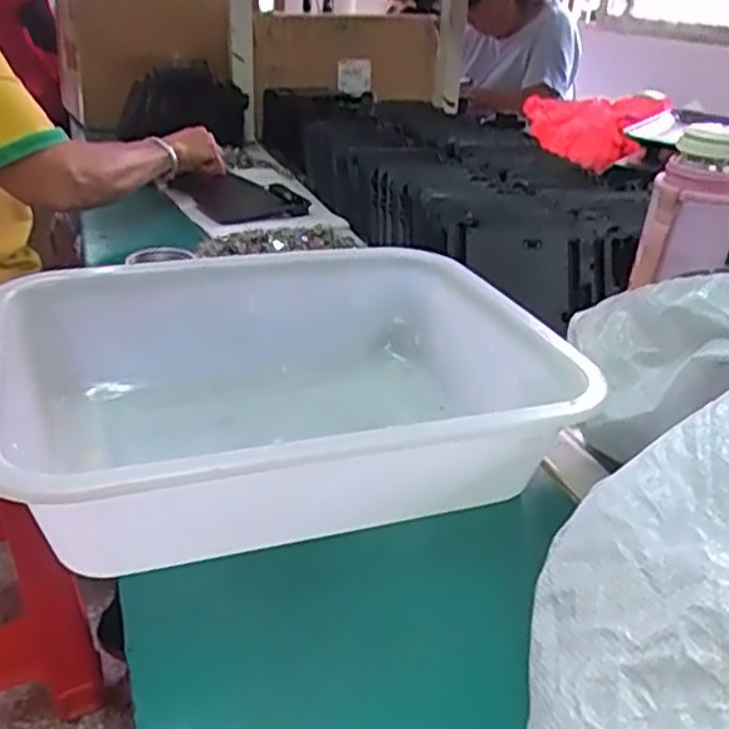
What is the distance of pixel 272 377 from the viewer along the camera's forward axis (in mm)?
666

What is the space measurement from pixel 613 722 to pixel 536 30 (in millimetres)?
2079

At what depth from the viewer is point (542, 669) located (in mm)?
359

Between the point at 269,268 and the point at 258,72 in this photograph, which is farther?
the point at 258,72

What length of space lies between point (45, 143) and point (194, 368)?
1.221 feet

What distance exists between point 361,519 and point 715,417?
0.210 metres

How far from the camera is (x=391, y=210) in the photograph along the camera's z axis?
0.970 metres

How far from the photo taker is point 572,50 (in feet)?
6.833

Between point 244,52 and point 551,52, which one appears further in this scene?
point 551,52

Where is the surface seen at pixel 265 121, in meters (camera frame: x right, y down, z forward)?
(-0.191, -0.470, 1.486)

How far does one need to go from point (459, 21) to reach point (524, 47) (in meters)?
0.634

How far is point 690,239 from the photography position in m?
0.587

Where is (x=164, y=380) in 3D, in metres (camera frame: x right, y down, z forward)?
(-0.164, 0.013, 0.629)

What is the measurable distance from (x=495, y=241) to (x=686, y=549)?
18.78 inches

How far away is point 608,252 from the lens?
0.771m

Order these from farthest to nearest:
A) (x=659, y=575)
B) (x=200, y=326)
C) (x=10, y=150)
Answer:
1. (x=10, y=150)
2. (x=200, y=326)
3. (x=659, y=575)

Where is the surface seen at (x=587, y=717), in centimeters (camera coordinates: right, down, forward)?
(9.0, 14.2, 31.0)

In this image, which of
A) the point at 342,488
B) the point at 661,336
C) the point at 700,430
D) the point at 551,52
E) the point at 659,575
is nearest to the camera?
the point at 659,575

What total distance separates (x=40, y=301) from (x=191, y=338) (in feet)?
0.384

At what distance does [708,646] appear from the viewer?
0.981 ft

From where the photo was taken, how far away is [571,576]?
0.380 meters

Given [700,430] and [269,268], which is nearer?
[700,430]

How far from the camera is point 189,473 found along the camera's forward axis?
369 mm
